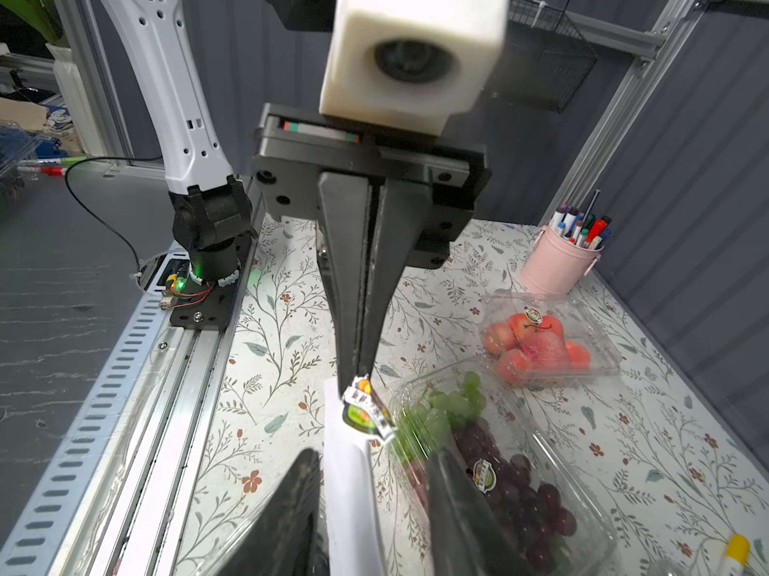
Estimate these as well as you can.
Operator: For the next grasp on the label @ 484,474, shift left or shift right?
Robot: Right.
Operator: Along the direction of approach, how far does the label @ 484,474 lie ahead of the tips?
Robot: 11.4 cm.
